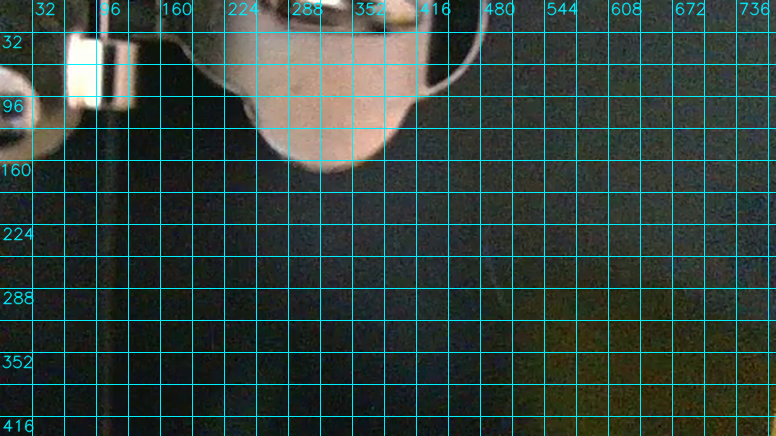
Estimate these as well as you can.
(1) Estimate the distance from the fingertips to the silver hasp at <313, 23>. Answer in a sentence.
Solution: Measured from the fingertips, the silver hasp at <313, 23> is 5.9 centimeters away.
